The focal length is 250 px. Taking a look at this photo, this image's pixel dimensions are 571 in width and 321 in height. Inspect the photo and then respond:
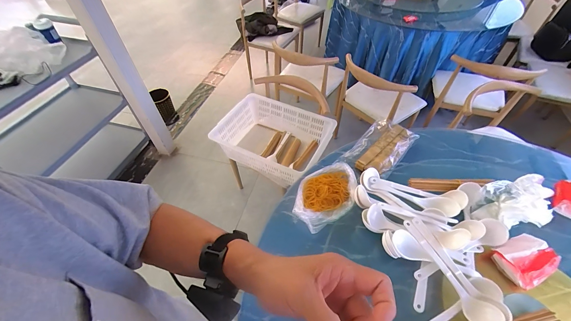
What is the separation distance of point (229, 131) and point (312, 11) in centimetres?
168.3

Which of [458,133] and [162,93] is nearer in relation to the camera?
[458,133]

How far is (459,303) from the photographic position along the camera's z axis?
60.3cm

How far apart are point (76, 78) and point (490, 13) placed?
11.581ft

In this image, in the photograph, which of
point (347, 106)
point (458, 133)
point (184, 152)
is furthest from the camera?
point (184, 152)

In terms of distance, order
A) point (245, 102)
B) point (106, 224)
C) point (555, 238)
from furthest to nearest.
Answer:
1. point (245, 102)
2. point (555, 238)
3. point (106, 224)

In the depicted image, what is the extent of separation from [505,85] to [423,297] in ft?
4.169

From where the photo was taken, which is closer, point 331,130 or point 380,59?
point 331,130

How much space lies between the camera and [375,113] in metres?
1.641

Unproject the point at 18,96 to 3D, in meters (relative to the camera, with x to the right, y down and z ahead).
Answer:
(-1.355, -0.323, 1.250)

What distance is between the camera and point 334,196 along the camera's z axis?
838 mm

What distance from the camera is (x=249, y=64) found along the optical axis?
2233mm

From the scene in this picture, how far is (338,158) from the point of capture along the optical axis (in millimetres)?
955

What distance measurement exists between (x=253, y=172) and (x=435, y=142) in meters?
1.096

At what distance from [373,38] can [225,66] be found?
1.357m

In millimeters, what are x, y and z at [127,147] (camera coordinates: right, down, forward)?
(-1316, -105, 2051)

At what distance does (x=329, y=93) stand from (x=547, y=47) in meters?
1.703

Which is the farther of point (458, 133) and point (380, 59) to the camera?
point (380, 59)

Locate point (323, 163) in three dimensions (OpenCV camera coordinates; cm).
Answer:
(15.0, 1.0, 96.6)

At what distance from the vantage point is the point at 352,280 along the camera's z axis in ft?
0.841

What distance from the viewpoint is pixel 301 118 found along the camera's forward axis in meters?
1.351

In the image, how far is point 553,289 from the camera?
2.127 ft

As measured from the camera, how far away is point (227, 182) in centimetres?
174.2
